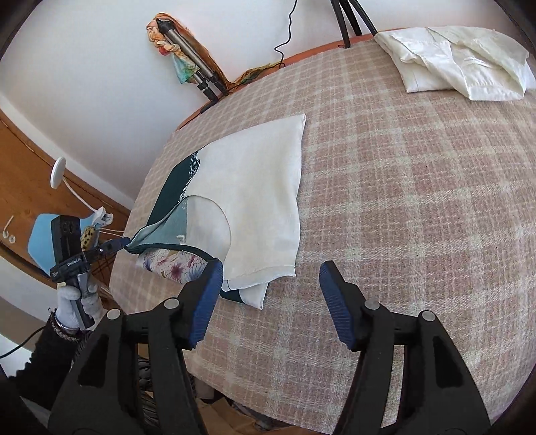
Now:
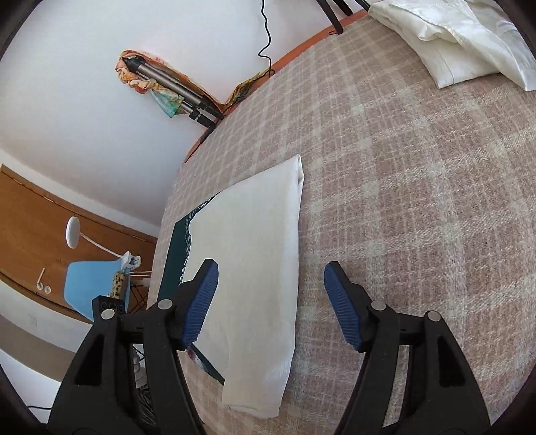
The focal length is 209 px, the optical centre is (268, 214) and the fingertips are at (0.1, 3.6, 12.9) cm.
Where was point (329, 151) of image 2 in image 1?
[325, 118]
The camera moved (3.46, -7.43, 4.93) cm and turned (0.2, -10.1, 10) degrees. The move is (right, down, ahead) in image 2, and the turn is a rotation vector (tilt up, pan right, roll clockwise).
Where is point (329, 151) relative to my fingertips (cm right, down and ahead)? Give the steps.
Same point in image 1: (325, 118)
Lens distortion: too large to triangulate
Estimated depth ≈ 15.9 cm
Right of the camera ≈ 4.9 cm
Down from the camera ≈ -5.1 cm
Offset = (right, down, depth) − fingertips = (4.9, -5.1, 15.9) − (0.1, 3.6, 12.9) = (4.8, -8.7, 3.0) cm
Between the fingers? no
